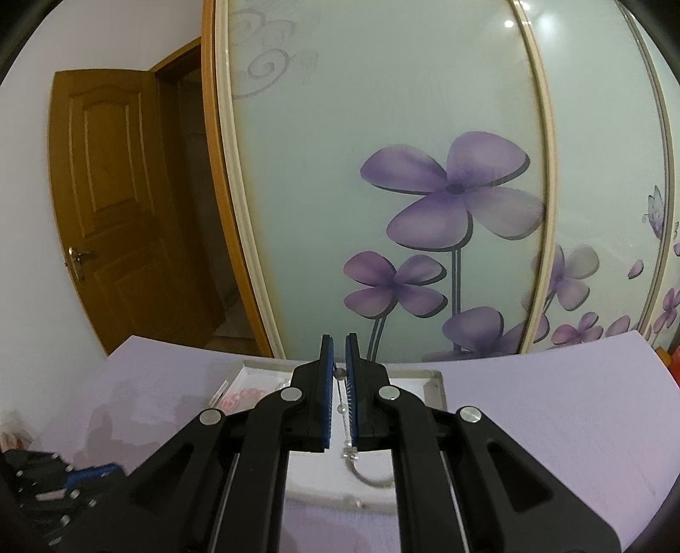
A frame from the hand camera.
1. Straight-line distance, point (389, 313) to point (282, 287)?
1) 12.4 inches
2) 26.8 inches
1
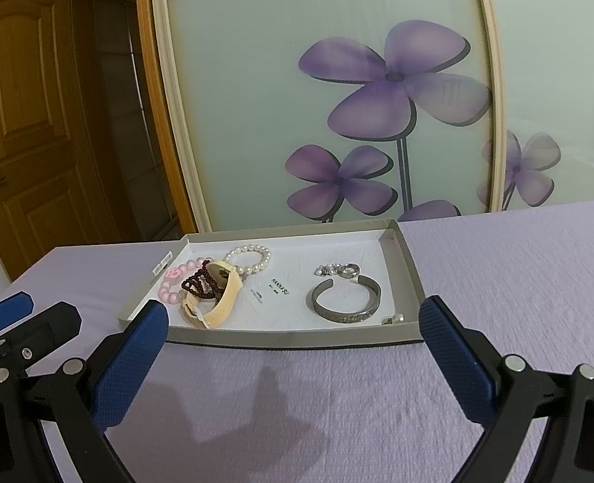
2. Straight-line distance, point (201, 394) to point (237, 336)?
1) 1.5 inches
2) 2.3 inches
2
